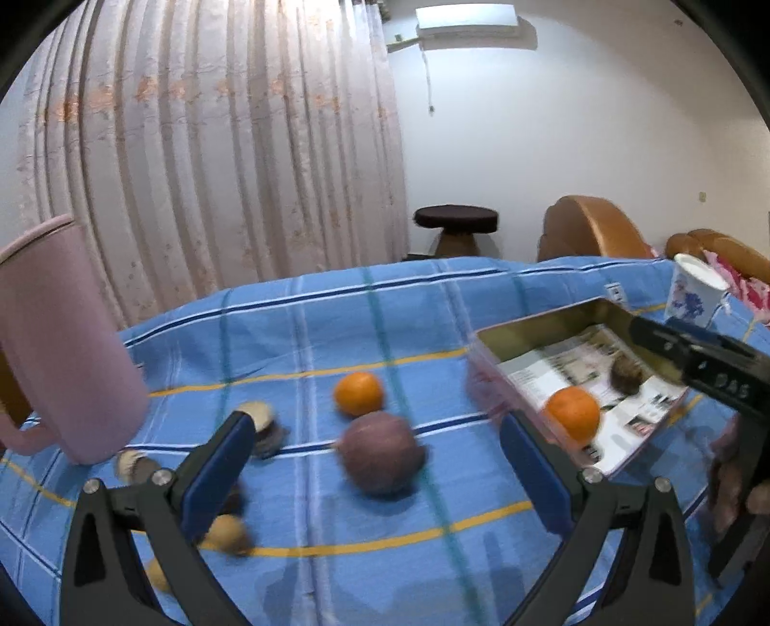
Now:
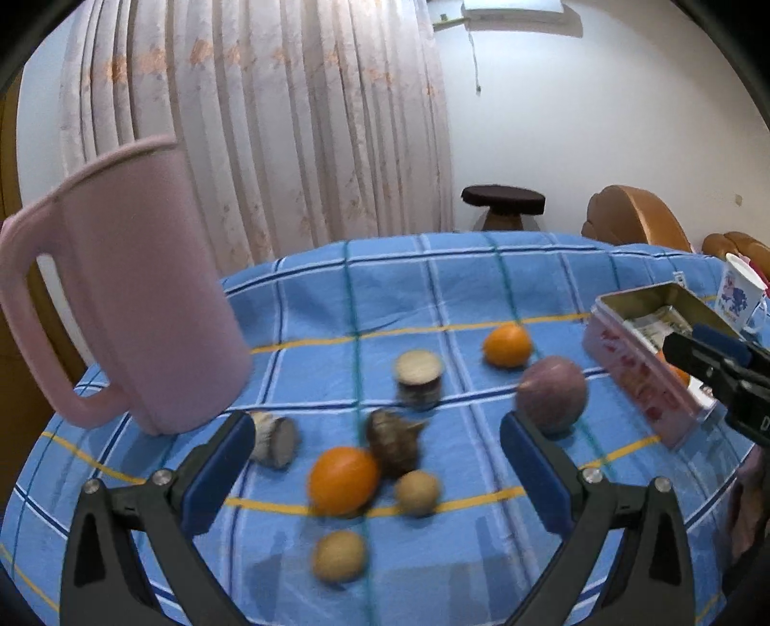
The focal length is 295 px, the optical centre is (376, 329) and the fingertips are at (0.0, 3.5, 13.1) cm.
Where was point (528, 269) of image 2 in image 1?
[405, 304]
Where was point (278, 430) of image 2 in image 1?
[137, 467]
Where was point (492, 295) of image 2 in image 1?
[362, 336]
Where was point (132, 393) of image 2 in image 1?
[54, 430]
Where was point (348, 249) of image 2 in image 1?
[228, 297]
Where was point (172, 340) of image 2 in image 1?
[76, 388]
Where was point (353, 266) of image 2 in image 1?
[229, 314]
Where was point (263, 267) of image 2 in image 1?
[163, 317]
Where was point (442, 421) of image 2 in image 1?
[275, 470]
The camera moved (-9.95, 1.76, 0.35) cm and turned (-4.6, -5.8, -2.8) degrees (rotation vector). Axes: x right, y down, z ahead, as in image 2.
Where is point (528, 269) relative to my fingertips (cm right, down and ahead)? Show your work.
Same point in image 1: (405, 304)
Lens distortion: too large to triangulate
Estimated depth ≈ 27.3 cm
Right of the camera ≈ 15.8 cm
Down from the camera ≈ -6.3 cm
Offset = (right, down, depth) - fingertips = (15.8, -6.3, 27.3) - (0.0, 3.5, 13.1) = (15.8, -9.8, 14.2) cm
Between the fingers? no
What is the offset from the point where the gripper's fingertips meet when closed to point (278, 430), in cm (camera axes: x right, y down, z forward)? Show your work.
Same point in image 1: (137, 467)
Lens distortion: too large to triangulate
Estimated depth ≈ 15.8 cm
Right of the camera ≈ -5.7 cm
Down from the camera ≈ 5.8 cm
Offset = (right, down, depth) - fingertips = (-5.7, 5.8, 15.8) - (0.0, 3.5, 13.1) = (-5.7, 2.3, 2.7) cm
Between the fingers? no
